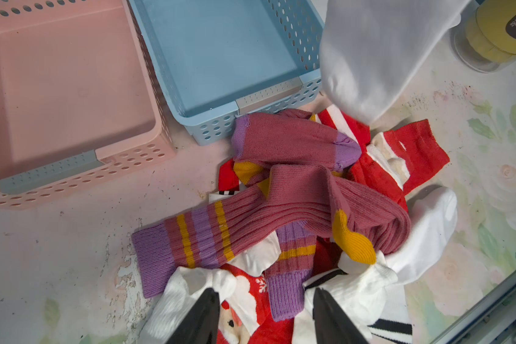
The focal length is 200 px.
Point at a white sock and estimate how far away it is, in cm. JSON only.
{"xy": [434, 213], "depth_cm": 27.1}
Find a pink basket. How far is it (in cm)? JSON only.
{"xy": [72, 127], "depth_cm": 28.0}
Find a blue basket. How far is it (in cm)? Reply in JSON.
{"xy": [231, 34], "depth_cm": 33.8}
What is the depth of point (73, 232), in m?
0.251
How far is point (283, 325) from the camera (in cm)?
23.2
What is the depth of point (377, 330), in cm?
23.7
